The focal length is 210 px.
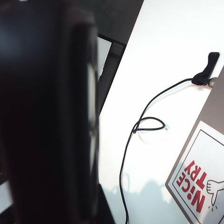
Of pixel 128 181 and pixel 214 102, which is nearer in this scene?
pixel 214 102

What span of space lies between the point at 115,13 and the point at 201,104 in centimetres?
258.0

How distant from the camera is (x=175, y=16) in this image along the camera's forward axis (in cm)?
44.8

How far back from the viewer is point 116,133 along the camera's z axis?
569 millimetres

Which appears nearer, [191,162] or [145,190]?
[191,162]

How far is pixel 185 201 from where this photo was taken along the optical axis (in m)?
0.237

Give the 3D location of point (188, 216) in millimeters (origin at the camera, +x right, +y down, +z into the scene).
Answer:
(81, 110, 226)

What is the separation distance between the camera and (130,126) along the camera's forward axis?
19.56 inches

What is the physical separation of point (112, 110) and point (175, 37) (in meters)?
0.313

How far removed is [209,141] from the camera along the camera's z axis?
228 mm

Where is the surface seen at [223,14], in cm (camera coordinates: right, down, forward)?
(15.6, -13.7, 30.3)

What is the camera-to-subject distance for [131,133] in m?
0.474

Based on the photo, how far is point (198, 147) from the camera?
0.791ft

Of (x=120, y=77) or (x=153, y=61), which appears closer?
(x=153, y=61)

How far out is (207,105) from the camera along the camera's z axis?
247 millimetres

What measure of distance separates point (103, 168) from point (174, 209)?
12.74 inches

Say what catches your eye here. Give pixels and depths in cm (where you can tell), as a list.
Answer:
- black plug [204,72]: 29.2 cm
- thin black cord [148,129]
- phone [44,117]

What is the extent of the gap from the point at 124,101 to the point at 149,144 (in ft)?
0.737
